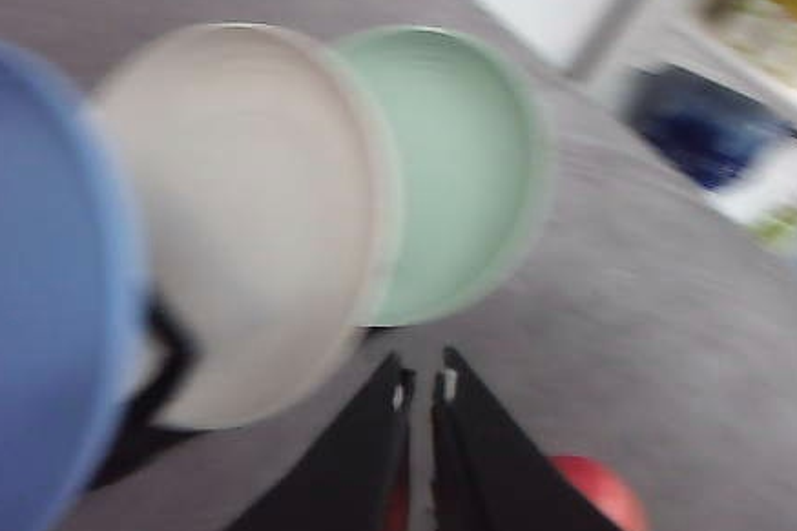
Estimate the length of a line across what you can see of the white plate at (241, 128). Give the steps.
Physical size ≈ 19.4 cm
Opposite edges: (220, 26), (296, 400)
Size in the image = √((296 − 220)² + (400 − 26)²) = 382 px
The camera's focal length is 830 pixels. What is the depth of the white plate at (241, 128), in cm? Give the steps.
Distance = focal length × physical size ÷ size in the image = 830 × 19.4 ÷ 382 = 42.2 cm
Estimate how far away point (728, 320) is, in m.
0.791
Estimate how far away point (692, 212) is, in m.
0.946
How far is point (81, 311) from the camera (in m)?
0.309
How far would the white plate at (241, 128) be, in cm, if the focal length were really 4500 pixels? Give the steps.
Distance = focal length × physical size ÷ size in the image = 4500 × 19.4 ÷ 382 = 228.5 cm
